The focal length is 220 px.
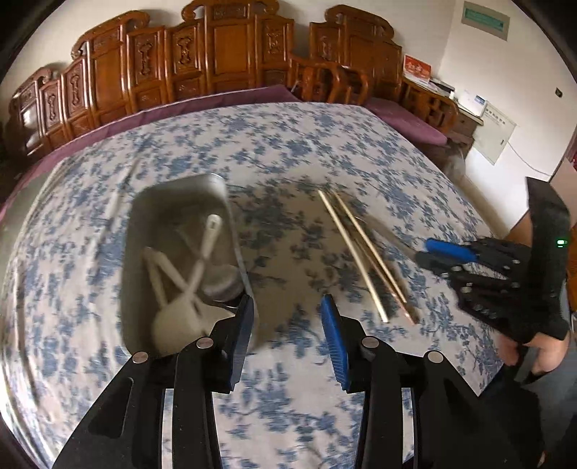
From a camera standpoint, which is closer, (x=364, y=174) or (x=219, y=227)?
(x=219, y=227)

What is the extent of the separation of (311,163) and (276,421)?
380mm

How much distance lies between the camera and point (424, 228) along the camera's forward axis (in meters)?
0.31

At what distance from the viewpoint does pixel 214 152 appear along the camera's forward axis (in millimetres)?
377

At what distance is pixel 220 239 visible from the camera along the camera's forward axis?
263 mm

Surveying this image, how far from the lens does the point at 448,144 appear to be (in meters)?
0.95

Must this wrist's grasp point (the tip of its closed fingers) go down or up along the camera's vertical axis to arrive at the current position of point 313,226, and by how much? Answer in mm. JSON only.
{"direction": "up", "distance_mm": 60}

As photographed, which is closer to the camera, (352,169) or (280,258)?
(280,258)

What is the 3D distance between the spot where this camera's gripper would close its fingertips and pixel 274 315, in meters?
0.09

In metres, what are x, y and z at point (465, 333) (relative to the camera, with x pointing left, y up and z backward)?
(-0.237, -0.118, -0.209)

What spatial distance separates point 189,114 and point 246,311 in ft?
2.00

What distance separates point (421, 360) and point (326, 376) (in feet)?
0.47

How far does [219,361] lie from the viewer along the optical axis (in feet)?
0.24

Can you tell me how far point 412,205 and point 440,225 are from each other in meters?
0.06

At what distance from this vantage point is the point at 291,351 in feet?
0.64

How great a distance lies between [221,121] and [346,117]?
348 mm

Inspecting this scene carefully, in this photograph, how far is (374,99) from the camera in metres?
1.07

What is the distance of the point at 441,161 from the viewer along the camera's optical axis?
1026 mm

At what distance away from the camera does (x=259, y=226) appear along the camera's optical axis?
28.1cm

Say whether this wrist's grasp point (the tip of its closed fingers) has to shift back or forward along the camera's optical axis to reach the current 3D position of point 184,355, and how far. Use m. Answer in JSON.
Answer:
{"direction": "back", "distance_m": 0.063}

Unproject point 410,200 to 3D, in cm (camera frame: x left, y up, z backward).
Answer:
(-21.9, 8.0, -34.9)

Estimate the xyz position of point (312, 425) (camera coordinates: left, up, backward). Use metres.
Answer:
(-0.022, -0.165, -0.153)

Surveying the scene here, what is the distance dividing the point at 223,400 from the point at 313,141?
1.523ft

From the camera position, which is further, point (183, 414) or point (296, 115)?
point (296, 115)

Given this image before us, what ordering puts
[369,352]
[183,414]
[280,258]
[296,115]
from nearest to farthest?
[183,414], [369,352], [280,258], [296,115]

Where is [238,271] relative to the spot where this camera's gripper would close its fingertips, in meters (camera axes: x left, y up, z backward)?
(0.050, 0.009, -0.086)

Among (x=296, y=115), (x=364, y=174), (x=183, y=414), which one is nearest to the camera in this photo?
(x=183, y=414)
